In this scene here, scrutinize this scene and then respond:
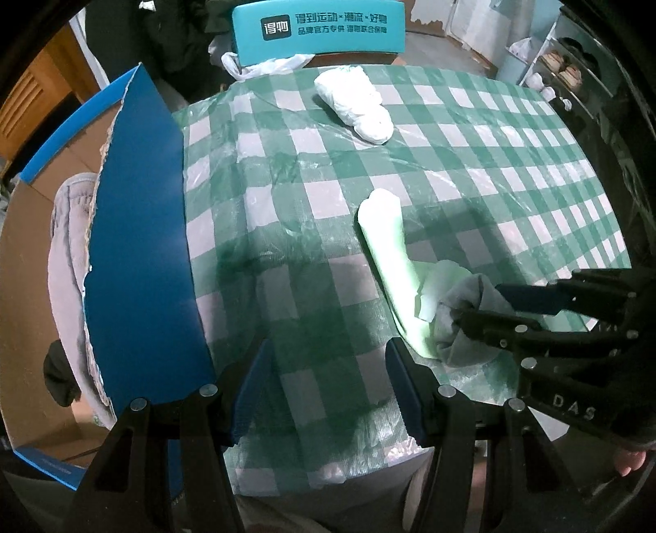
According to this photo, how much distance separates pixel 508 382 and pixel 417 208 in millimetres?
165

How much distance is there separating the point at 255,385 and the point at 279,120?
230 mm

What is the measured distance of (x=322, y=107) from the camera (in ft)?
0.733

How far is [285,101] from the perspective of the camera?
21.8 centimetres

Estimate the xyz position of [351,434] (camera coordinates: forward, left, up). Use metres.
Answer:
(0.139, -0.016, -0.103)

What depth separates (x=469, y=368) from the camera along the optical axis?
15.5 cm

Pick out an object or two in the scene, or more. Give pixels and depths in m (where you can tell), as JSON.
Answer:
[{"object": "blue-sided cardboard box", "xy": [135, 245], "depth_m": 0.103}, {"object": "grey garment", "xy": [66, 262]}]

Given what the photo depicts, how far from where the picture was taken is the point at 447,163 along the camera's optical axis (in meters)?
0.222

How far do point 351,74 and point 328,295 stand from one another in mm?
204

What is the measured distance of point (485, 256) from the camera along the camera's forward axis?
194 mm

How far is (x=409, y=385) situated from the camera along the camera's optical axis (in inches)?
3.16

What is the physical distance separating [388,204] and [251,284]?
0.119 m

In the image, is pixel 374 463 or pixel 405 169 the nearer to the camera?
pixel 374 463

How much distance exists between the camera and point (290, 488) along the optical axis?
4.99 inches

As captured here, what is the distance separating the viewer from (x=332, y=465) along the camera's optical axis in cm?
13.0

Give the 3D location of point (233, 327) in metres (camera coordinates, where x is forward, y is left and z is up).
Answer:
(0.162, 0.063, -0.035)

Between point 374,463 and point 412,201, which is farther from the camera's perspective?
point 412,201
